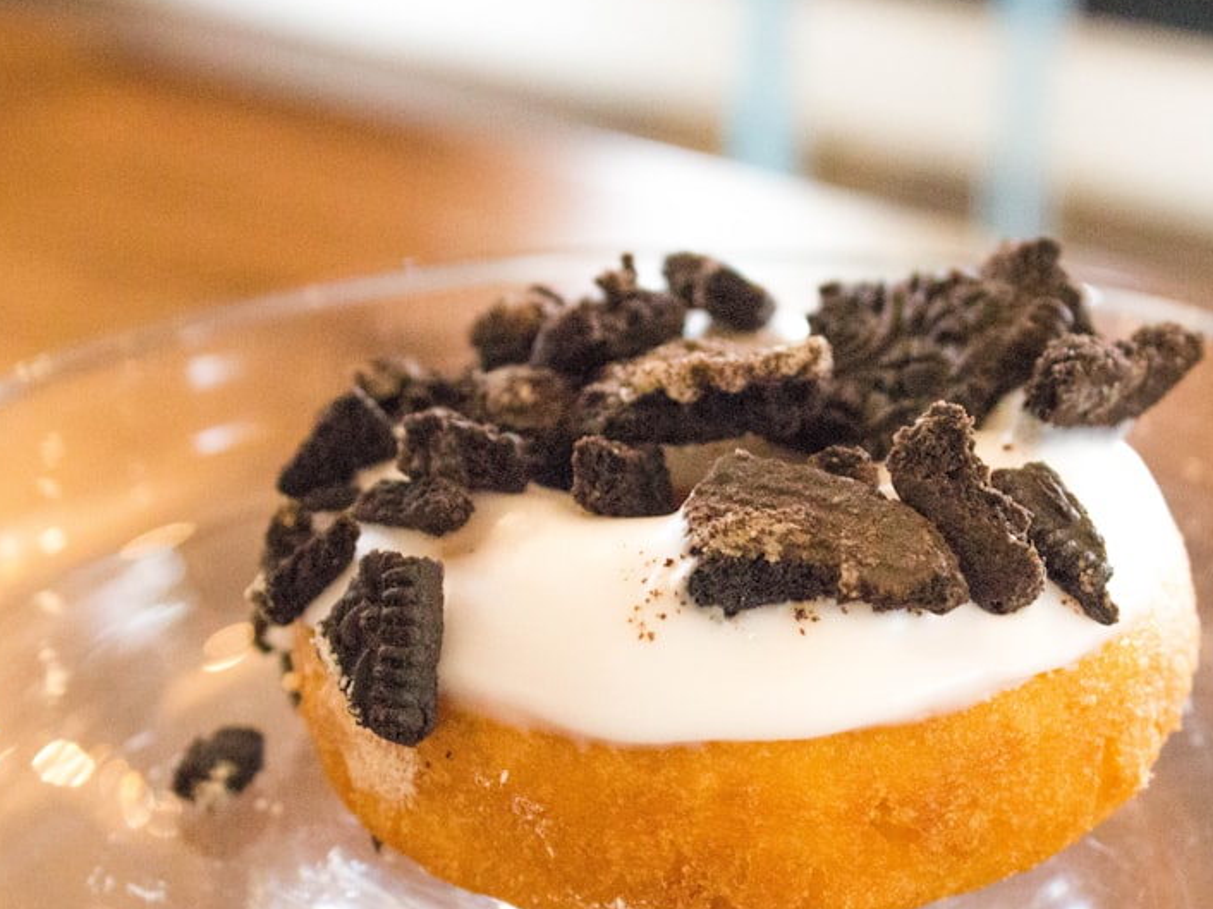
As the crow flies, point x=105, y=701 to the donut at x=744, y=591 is 4 inches.
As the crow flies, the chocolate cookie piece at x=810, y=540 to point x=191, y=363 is 5 inches.
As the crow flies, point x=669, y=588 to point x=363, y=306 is 5 inches.
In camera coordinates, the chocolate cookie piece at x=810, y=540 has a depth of 11 inches.
